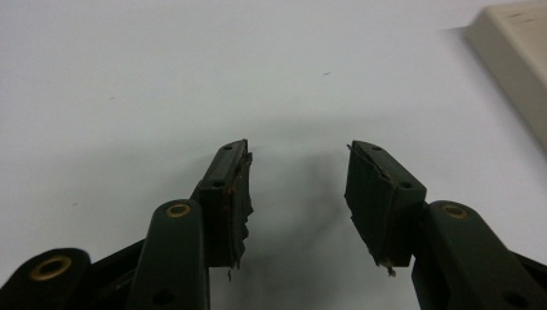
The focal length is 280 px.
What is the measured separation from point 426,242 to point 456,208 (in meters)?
0.011

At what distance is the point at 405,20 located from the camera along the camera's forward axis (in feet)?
0.546

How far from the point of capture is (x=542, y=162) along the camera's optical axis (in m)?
0.124

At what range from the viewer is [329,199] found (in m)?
0.116

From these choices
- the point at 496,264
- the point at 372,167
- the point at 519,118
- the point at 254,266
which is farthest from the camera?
the point at 519,118

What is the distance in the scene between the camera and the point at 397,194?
0.227ft

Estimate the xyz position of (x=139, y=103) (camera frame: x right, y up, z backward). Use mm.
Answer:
(-65, 25, -136)

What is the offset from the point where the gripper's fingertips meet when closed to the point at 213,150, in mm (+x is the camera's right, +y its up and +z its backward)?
(-36, 10, -12)

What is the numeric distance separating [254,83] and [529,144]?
13.3cm

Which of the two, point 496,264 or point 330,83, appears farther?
point 330,83

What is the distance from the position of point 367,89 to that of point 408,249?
91 millimetres

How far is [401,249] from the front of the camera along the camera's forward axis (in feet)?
0.238

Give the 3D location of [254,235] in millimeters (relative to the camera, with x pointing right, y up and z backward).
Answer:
(-7, -31, -109)

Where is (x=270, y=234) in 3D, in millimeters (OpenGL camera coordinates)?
(-1, -31, -109)

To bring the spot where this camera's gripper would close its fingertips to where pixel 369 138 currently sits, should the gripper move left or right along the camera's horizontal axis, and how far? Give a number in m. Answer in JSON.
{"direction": "right", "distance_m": 0.035}

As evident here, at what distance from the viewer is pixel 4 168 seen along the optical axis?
12.0 centimetres

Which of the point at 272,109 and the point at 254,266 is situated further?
the point at 272,109

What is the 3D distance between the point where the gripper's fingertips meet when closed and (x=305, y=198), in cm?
1.1

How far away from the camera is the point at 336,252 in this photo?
0.348 feet

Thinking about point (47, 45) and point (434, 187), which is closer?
point (434, 187)

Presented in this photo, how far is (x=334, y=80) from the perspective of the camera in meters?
0.144

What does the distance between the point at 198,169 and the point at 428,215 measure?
0.089m

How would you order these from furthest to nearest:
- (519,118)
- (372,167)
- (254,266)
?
(519,118)
(254,266)
(372,167)

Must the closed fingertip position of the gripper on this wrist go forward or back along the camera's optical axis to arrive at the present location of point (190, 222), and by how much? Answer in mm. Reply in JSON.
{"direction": "back", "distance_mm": 50}

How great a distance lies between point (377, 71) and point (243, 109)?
0.074m

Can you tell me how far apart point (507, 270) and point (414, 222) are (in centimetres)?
2.2

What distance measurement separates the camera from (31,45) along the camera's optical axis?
0.153 meters
